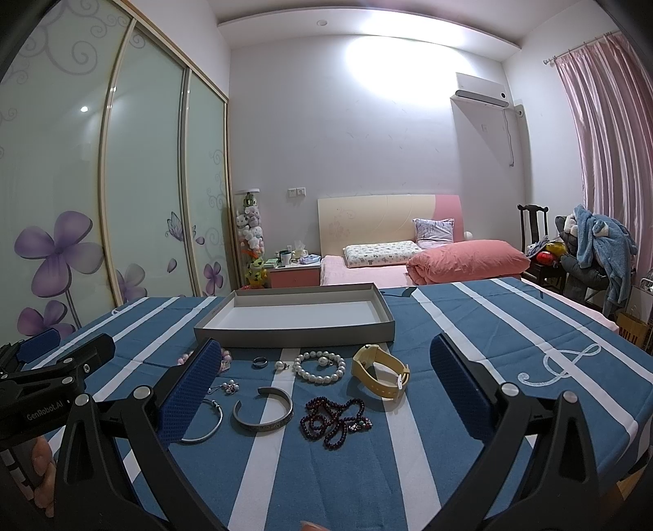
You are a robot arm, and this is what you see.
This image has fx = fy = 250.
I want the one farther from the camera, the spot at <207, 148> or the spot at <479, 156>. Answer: The spot at <479, 156>
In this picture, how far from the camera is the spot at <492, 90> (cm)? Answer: 195 cm
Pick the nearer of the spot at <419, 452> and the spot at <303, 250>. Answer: The spot at <419, 452>
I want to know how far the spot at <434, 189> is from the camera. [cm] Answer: 237 cm
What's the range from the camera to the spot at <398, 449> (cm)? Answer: 18 cm
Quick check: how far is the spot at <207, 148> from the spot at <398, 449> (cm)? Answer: 236 cm
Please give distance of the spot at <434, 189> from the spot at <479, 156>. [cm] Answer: 76 cm
